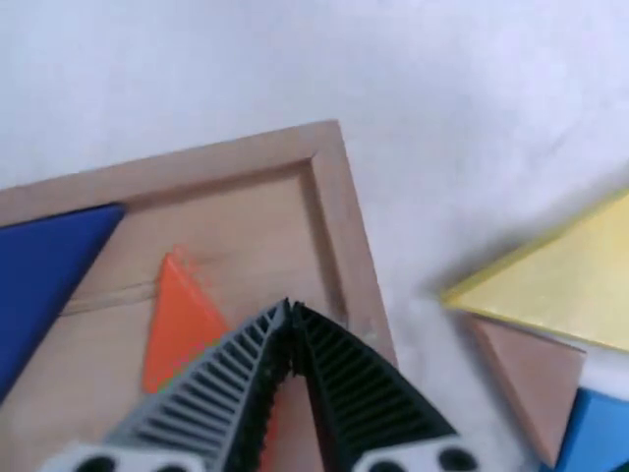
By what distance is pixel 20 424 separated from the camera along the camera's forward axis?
12.4cm

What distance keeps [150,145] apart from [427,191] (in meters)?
0.076

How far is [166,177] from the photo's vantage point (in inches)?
4.68

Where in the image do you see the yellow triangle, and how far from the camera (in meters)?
(565, 280), 0.126 meters

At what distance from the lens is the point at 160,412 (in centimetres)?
9.0

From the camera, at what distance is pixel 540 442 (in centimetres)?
13.0

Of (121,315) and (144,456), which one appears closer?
(144,456)

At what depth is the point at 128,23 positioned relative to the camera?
0.116m

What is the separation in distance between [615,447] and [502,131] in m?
0.097

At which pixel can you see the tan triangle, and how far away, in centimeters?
[531,378], 12.8 centimeters

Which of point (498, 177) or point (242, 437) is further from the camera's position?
point (498, 177)

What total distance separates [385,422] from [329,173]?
0.064 m

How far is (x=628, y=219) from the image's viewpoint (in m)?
0.126

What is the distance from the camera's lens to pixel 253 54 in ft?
0.389

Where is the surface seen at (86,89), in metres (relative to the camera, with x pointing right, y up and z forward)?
(-0.056, 0.036, 0.117)

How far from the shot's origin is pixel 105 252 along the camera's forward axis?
0.401 ft

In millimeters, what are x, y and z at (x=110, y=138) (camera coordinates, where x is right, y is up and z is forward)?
(-51, 24, 118)

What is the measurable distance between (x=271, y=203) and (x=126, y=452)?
0.069 m
